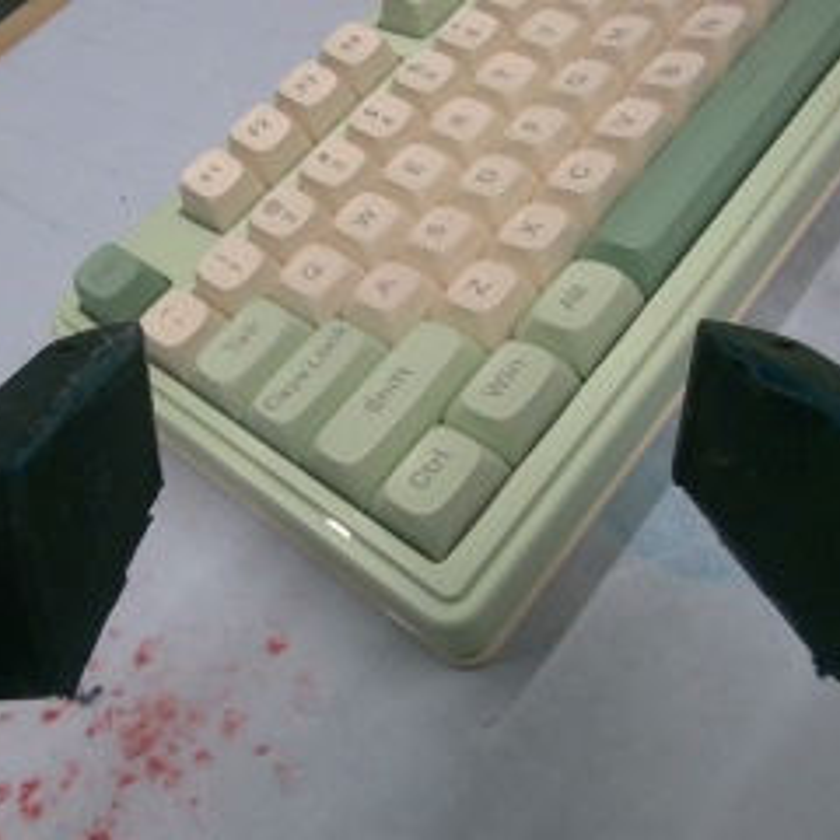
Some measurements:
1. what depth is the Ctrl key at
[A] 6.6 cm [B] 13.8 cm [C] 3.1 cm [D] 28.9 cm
B
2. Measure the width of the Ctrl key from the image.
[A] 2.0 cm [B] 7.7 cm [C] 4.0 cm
A
